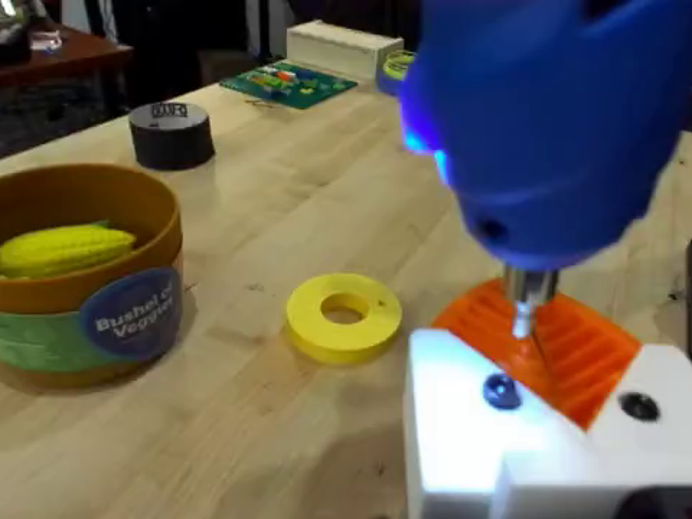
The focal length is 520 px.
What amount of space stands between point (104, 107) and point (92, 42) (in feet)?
5.46

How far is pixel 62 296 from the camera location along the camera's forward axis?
29.3 centimetres

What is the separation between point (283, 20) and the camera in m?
2.73

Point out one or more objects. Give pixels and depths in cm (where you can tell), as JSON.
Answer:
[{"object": "black tape roll", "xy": [170, 133], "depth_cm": 58.2}, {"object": "white holder", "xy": [506, 434]}, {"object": "orange-brown bucket", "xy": [67, 309], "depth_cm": 30.0}, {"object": "yellow disc", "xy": [343, 316], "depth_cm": 41.7}]

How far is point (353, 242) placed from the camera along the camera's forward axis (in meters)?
0.51

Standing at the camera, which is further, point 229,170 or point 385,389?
point 229,170

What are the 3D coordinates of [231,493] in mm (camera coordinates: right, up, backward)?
(-63, -130, -296)

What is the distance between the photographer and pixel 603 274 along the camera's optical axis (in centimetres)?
48.4

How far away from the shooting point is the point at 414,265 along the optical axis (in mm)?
480

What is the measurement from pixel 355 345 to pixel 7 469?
8.35 inches

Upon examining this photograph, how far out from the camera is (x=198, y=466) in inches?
12.17

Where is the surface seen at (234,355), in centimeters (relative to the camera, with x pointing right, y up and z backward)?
(-7.9, -6.8, -38.1)

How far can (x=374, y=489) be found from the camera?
0.30 metres

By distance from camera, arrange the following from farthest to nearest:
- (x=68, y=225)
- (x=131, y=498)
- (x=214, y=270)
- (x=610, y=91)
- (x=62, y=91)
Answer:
(x=62, y=91)
(x=214, y=270)
(x=68, y=225)
(x=131, y=498)
(x=610, y=91)

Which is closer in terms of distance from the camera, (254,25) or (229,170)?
(229,170)

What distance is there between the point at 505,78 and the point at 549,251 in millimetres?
33

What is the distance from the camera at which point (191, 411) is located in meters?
0.34

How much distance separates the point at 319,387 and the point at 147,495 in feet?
0.39
